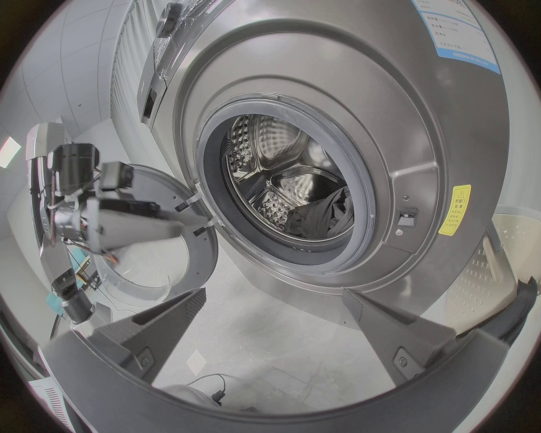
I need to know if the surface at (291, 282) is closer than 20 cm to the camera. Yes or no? no
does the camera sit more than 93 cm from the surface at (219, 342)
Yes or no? no
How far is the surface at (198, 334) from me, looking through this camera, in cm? approx. 52.6 cm
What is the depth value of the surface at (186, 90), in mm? approx. 164 mm
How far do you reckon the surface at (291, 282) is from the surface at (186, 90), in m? approx. 0.475 m
